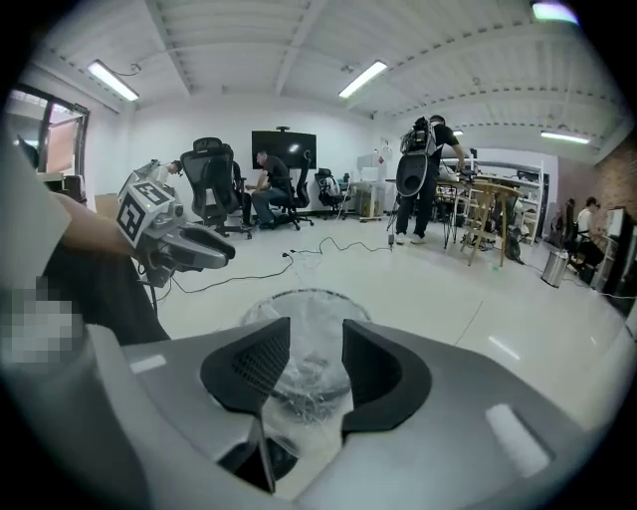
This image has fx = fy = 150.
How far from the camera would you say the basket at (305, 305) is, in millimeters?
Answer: 314
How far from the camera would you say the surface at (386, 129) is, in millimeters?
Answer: 3281
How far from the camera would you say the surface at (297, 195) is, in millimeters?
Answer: 2331
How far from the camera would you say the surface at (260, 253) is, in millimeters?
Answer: 1276
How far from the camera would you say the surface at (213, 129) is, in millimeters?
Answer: 2059
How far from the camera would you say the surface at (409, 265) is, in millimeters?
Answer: 1050
